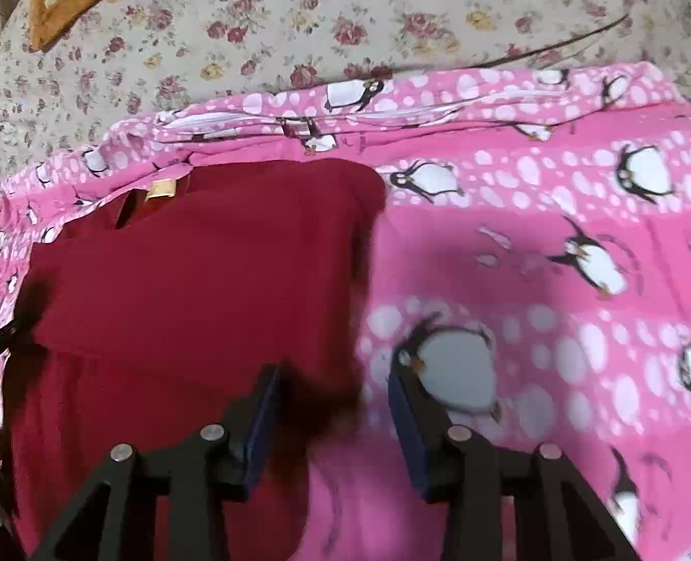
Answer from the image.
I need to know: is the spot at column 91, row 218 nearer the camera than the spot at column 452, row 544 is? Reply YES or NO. NO
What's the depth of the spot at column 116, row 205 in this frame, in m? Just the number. 0.275
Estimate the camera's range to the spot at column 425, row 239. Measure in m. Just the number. 0.174
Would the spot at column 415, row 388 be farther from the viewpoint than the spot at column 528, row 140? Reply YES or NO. NO
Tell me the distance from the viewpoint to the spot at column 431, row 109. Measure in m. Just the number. 0.215
